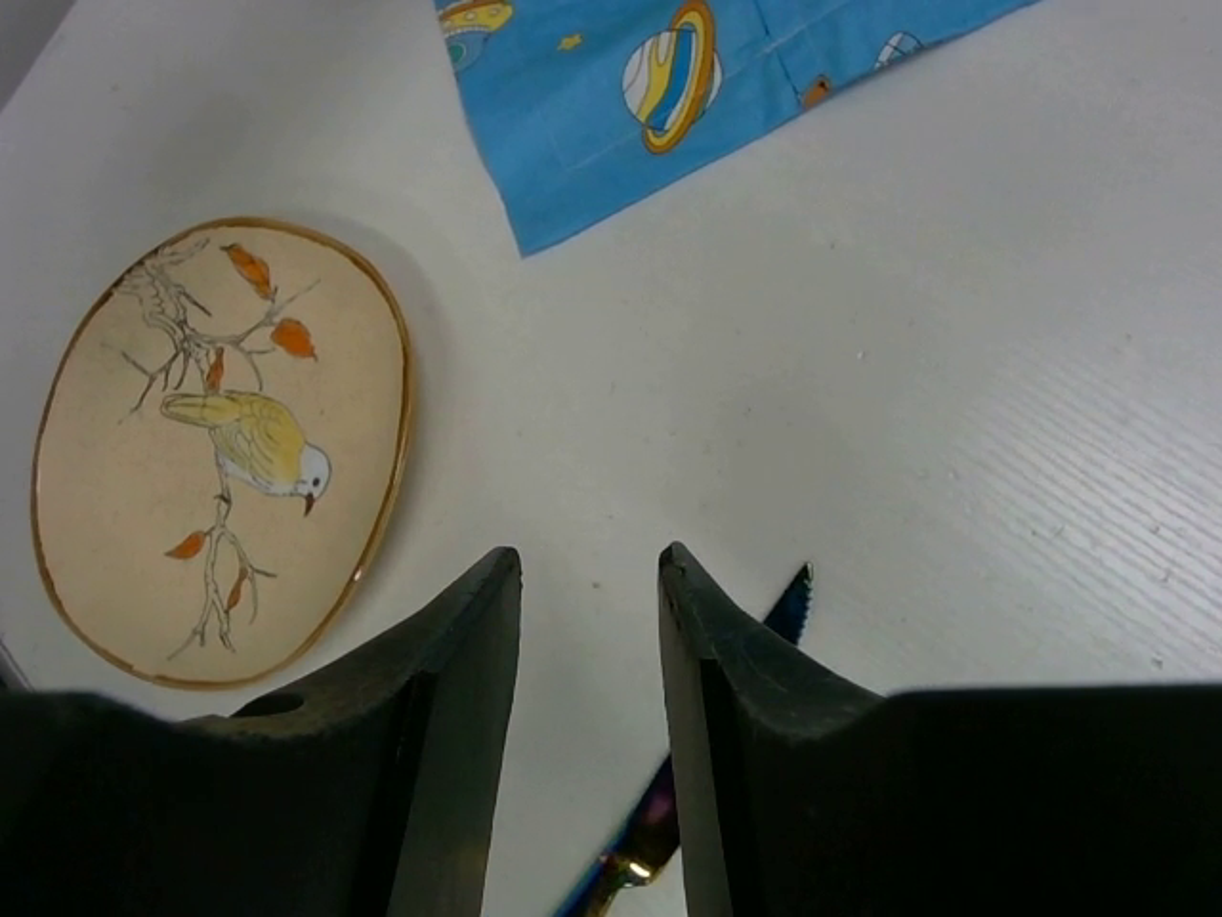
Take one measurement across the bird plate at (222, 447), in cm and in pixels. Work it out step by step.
Physical span ~ 19.4 cm
Edges: (162, 683), (278, 221)
Span in pixels = sqrt((278 - 162)**2 + (683 - 221)**2) = 476 px
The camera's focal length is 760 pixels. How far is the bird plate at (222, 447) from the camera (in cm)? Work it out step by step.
Distance = focal length * physical span / span in pixels = 760 * 19.4 / 476 = 31.0 cm
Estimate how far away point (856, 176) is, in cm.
26.5
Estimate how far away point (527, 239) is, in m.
0.304
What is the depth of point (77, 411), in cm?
34.4
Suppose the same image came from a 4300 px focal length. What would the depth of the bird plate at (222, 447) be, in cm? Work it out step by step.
Distance = focal length * physical span / span in pixels = 4300 * 19.4 / 476 = 175.3 cm
